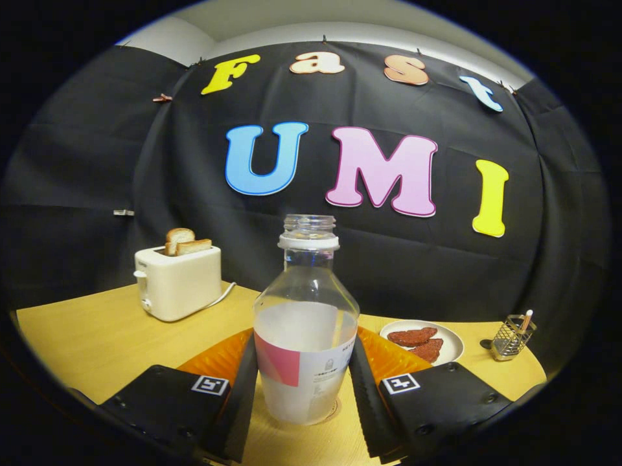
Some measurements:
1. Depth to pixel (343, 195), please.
24.5 inches
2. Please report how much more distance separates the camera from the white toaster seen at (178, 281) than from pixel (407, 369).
11.5 inches
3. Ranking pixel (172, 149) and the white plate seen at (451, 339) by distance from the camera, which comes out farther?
pixel (172, 149)
